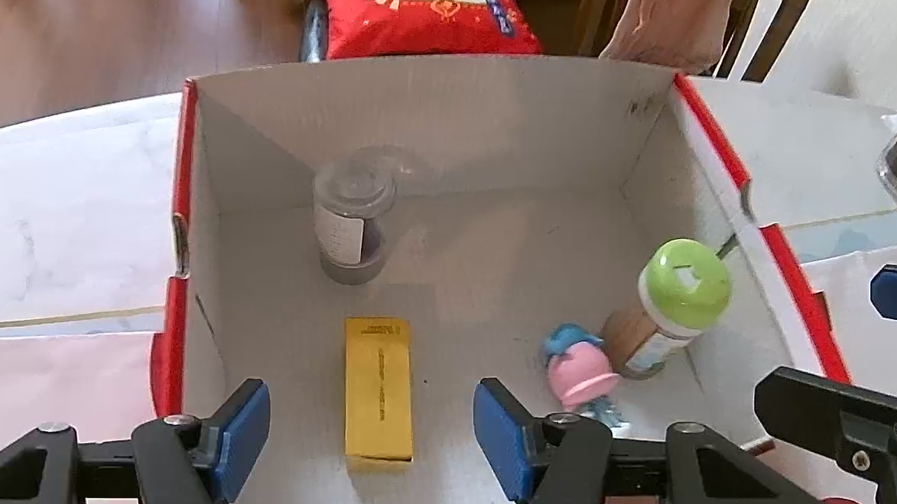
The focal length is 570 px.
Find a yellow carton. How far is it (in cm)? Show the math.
Position in the image: (376, 398)
Opposite edges: (344, 390), (411, 390)
Apparent size = 411 - 344 = 67 px
True size ~ 3.0 cm
Distance from the camera = focal length * true size / apparent size = 570 * 3.0 / 67 = 25.5 cm
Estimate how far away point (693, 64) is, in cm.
86.3
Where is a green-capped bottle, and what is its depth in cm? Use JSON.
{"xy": [672, 307], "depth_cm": 24.3}
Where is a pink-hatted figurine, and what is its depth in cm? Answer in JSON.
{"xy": [581, 375], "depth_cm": 26.5}
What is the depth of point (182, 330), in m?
0.195
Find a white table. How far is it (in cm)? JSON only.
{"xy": [20, 220], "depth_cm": 34.0}
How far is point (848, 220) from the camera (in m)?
0.386
